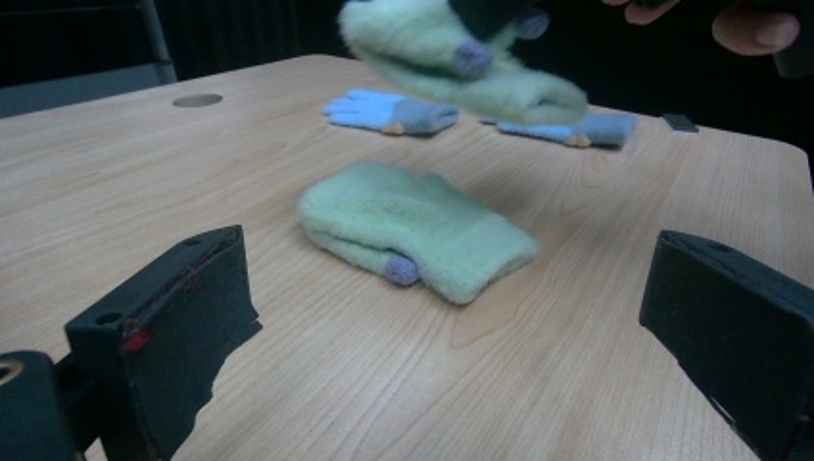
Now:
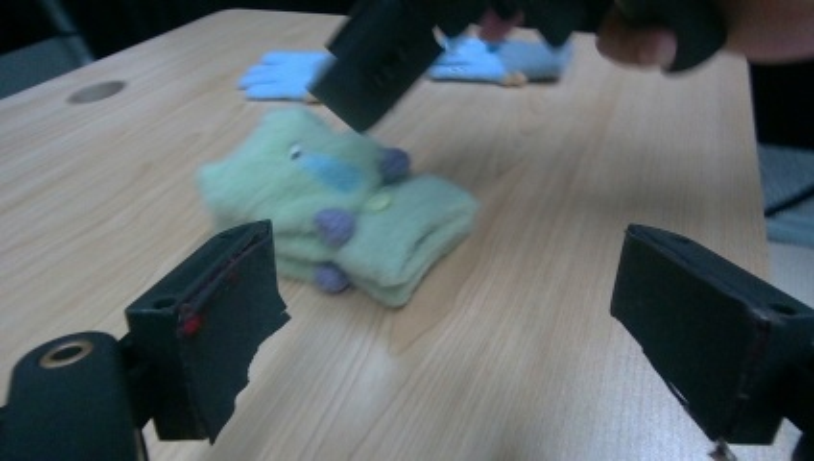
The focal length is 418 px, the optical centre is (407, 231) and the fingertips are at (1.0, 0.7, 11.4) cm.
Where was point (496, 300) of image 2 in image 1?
[556, 318]
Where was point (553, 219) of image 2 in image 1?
[614, 260]
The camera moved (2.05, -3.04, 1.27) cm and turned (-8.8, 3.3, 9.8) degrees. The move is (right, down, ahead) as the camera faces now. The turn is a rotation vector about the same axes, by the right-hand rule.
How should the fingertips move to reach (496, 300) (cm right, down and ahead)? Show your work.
Same point in image 1: (556, 318)
Lens distortion: small
Without the rotation = (556, 318) rotated by (8.8, -3.3, -9.8) degrees = (534, 228)
Disparity in y = 228 - 300 = -72 px
Pixels from centre = 228 - 231 = -3 px
Depth = (focal length * move down - pixels from centre * move ahead) / disparity = (418 * (-3.04) - (-3) * 1.27) / (-72) = (-1270.72 - (-3.81)) / (-72) = -1266.91 / (-72) = 17.6 cm
Right of the camera = (x - centre x) * depth / focal length = (496 - 407) * 17.6 / 418 = 3.7 cm
Down from the camera = (y - centre y) * depth / focal length = (300 - 231) * 17.6 / 418 = 2.9 cm
Offset = (right, down, depth) - fingertips = (3.7, 2.9, 17.6) - (1.0, 0.7, 11.4) = (2.7, 2.2, 6.2) cm
If I closed now, would that point be between the fingertips? no
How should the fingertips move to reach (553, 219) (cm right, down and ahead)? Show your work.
Same point in image 1: (614, 260)
Lens distortion: small
Without the rotation = (614, 260) rotated by (8.8, -3.3, -9.8) degrees = (583, 163)
Disparity in y = 163 - 219 = -56 px
Pixels from centre = 163 - 231 = -68 px
Depth = (focal length * move down - pixels from centre * move ahead) / disparity = (418 * (-3.04) - (-68) * 1.27) / (-56) = (-1270.72 - (-86.36)) / (-56) = -1184.36 / (-56) = 21.1 cm
Right of the camera = (x - centre x) * depth / focal length = (553 - 407) * 21.1 / 418 = 7.4 cm
Down from the camera = (y - centre y) * depth / focal length = (219 - 231) * 21.1 / 418 = -0.6 cm
Offset = (right, down, depth) - fingertips = (7.4, -0.6, 21.1) - (1.0, 0.7, 11.4) = (6.4, -1.3, 9.7) cm
If I closed now, would that point be between the fingertips? no
